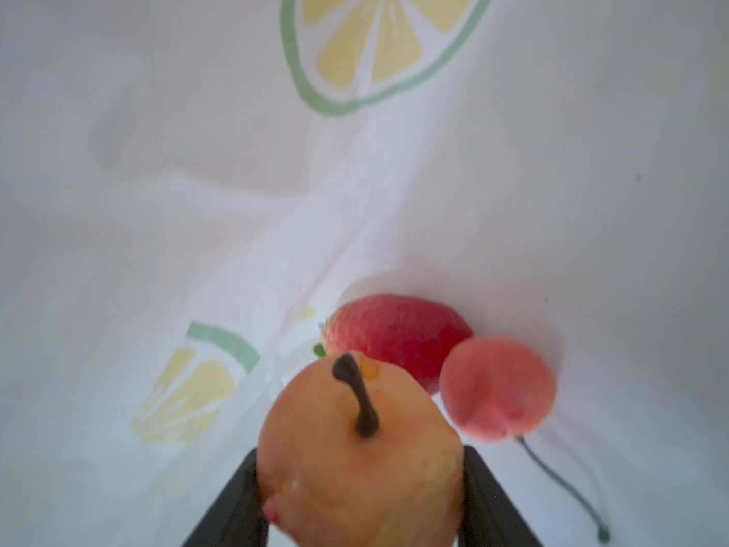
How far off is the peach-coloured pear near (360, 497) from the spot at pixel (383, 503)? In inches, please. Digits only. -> 0.2
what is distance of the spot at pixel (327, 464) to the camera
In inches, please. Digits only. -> 3.0
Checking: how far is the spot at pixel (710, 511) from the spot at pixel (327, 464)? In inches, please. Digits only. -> 4.6
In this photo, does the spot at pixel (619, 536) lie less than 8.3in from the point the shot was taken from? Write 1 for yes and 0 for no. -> 1
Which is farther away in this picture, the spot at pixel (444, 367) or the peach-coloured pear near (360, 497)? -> spot at pixel (444, 367)
